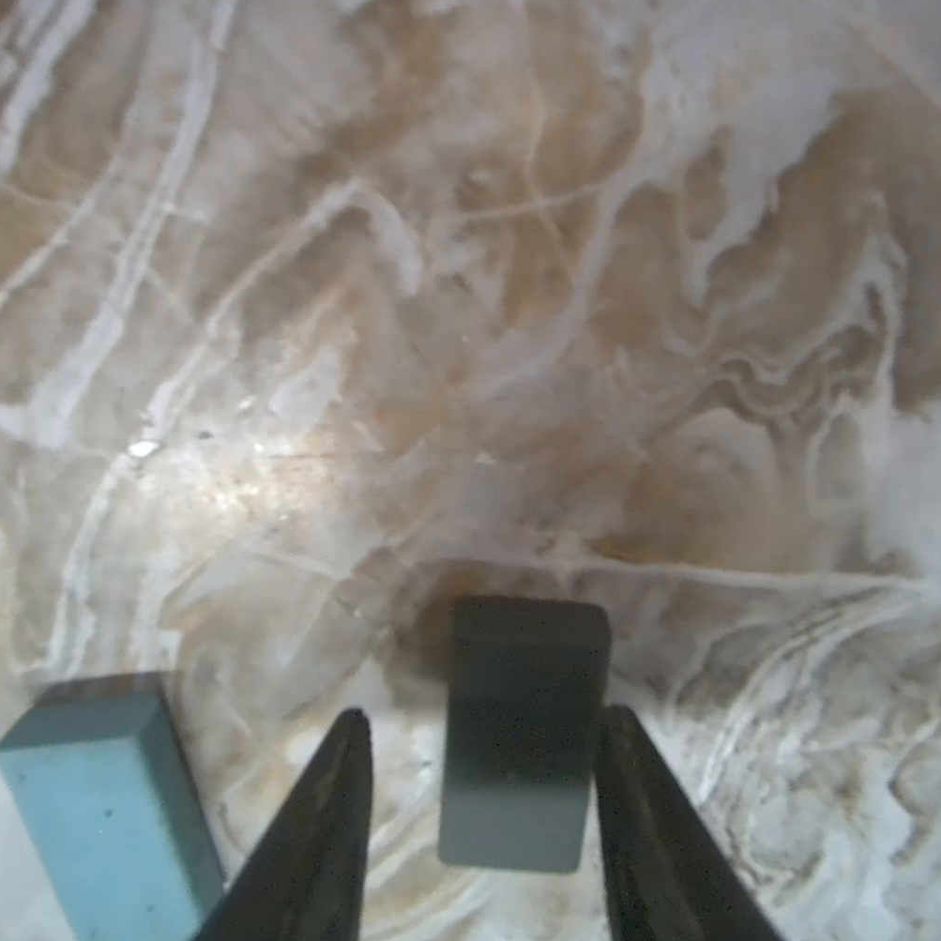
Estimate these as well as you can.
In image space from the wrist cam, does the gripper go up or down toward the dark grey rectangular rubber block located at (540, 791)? Down
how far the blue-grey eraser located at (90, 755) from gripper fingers 65 millimetres
